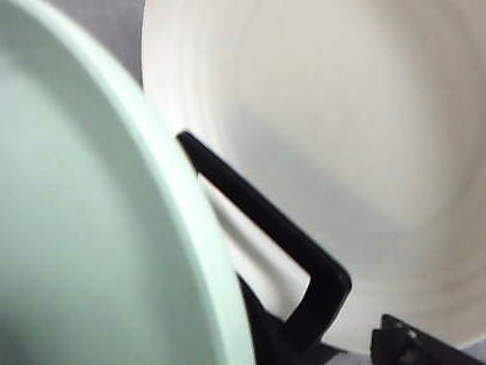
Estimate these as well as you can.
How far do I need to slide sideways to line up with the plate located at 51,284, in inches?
1.8 inches left
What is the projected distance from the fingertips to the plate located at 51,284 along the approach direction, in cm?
6.0 centimeters
